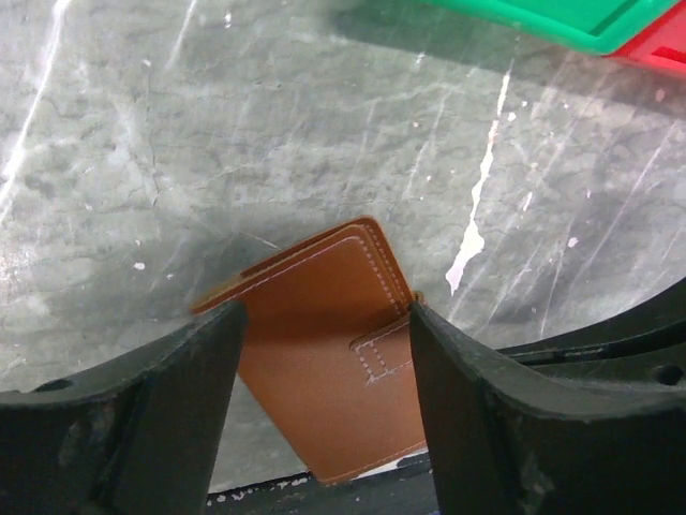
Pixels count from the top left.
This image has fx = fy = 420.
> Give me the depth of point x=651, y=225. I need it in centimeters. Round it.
28
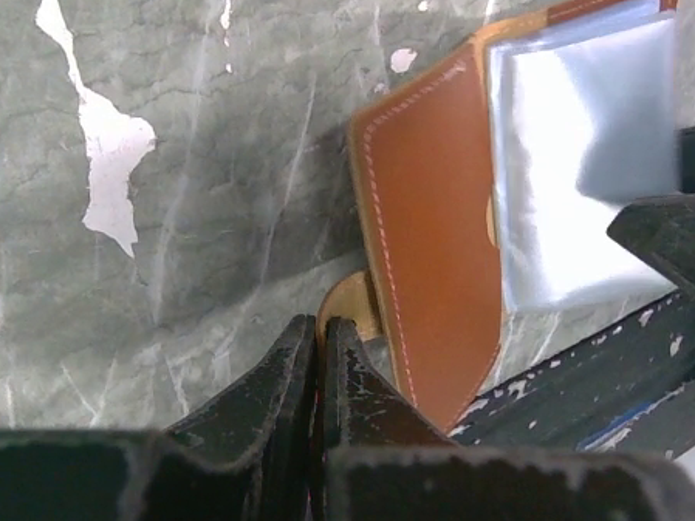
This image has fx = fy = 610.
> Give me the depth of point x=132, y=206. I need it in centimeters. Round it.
14
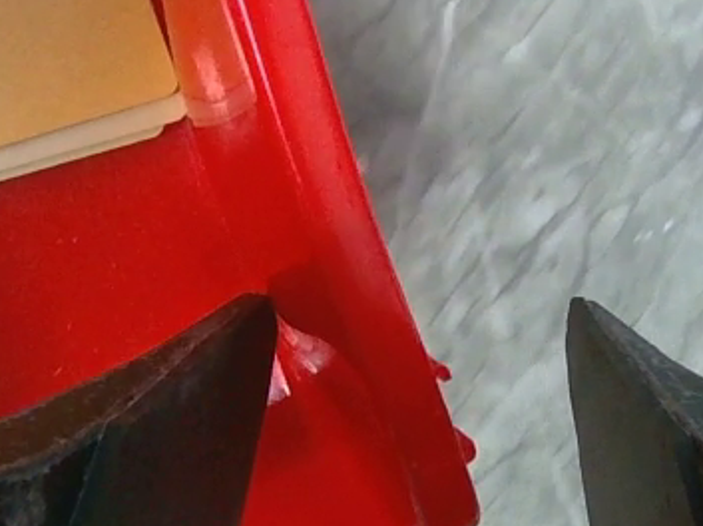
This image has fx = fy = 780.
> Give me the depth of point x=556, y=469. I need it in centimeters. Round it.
22
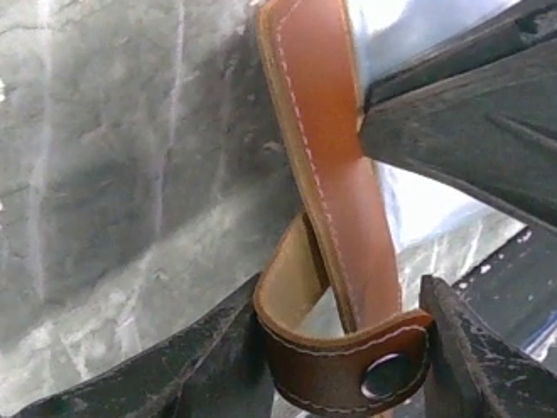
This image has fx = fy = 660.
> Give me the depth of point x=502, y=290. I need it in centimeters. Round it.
28
